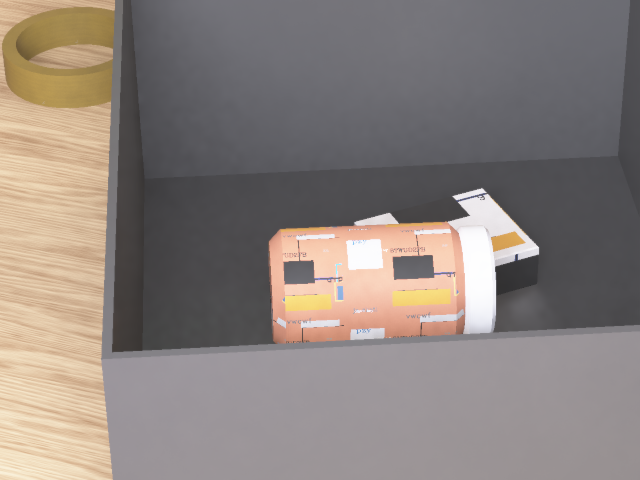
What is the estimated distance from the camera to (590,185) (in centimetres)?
122.8

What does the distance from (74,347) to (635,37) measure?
0.37m

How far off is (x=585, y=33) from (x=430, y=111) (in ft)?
0.34

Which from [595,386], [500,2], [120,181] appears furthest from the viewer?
[500,2]

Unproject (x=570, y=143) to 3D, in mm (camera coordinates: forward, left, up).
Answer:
(1247, -154, 59)

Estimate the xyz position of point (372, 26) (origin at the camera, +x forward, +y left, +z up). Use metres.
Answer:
(1.192, -0.031, 0.125)

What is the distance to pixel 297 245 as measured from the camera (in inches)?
39.17

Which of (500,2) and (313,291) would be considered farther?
(500,2)

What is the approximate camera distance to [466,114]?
1.23 m

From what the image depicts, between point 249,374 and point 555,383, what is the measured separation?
0.417 ft

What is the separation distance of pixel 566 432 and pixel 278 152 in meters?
0.42

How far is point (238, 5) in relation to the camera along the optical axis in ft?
3.87

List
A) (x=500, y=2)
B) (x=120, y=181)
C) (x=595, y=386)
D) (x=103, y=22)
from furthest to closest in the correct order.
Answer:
1. (x=103, y=22)
2. (x=500, y=2)
3. (x=120, y=181)
4. (x=595, y=386)

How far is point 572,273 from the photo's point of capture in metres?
1.15

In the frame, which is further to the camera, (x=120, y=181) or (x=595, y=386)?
(x=120, y=181)

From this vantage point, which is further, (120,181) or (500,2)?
(500,2)

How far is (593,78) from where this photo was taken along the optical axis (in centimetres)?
122.2

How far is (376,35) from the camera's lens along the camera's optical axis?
3.924 feet

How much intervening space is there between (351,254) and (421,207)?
179 millimetres

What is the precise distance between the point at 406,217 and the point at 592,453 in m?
0.31

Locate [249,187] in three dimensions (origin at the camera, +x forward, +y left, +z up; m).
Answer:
(1.232, 0.043, 0.032)

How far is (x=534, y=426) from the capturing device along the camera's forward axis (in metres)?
0.86

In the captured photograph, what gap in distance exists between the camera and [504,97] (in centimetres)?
122.6
